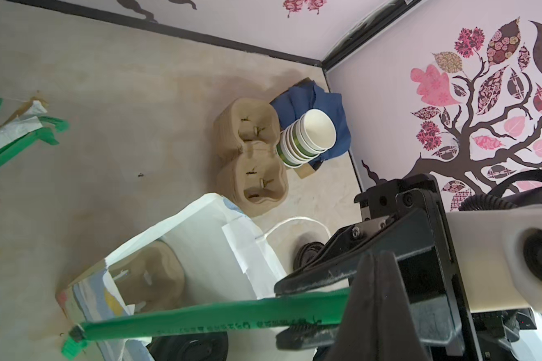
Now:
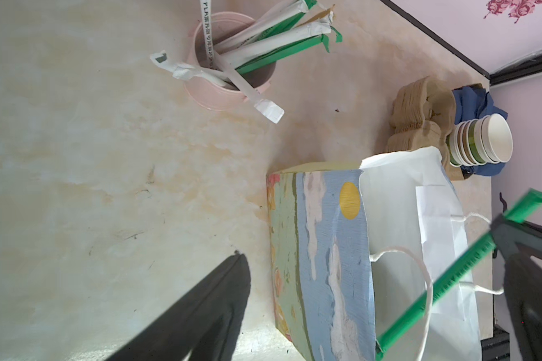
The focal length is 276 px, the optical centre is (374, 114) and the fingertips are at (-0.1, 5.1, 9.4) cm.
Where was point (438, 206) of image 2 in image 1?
[245, 235]
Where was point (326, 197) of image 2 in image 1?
[98, 303]
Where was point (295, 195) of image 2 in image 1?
[81, 309]
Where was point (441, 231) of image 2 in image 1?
[255, 256]
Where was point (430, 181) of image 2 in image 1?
[231, 217]
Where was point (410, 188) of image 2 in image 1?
[220, 229]
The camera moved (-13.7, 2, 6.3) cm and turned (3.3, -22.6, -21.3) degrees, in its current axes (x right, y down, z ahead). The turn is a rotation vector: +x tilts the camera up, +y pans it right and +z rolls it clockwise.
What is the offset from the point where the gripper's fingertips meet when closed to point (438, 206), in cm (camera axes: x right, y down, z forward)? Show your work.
Same point in image 1: (245, 235)
Lens distortion: small
Corrected for the turn = (245, 235) rotated by (-3.3, 22.6, 21.3) degrees = (325, 207)
Disparity in x = 325 - 438 = -113 px
Pixels from centre = 325 - 374 = -49 px
Depth = (focal length * move right - pixels from centre * move ahead) / disparity = (276 * (-13.7) - (-49) * 6.3) / (-113) = (-3781.2 - (-308.7)) / (-113) = -3472.5 / (-113) = 30.7 cm
Right of the camera: about 7.2 cm
Down from the camera: about 9.6 cm
From the fingertips = (right, down, depth) - fingertips = (7.2, 9.6, 30.7) - (-0.1, 5.1, 9.4) = (7.3, 4.5, 21.3) cm
Between the fingers? no
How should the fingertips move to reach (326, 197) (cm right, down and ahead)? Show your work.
Same point in image 1: (98, 303)
Lens distortion: small
Corrected for the turn = (98, 303) rotated by (-3.3, 22.6, 21.3) degrees = (219, 202)
Disparity in x = 219 - 326 = -107 px
Pixels from centre = 219 - 374 = -155 px
Depth = (focal length * move right - pixels from centre * move ahead) / disparity = (276 * (-13.7) - (-155) * 6.3) / (-107) = (-3781.2 - (-976.5)) / (-107) = -2804.7 / (-107) = 26.2 cm
Right of the camera: about -4.6 cm
Down from the camera: about 7.4 cm
From the fingertips = (right, down, depth) - fingertips = (-4.6, 7.4, 26.2) - (-0.1, 5.1, 9.4) = (-4.5, 2.3, 16.8) cm
Between the fingers? no
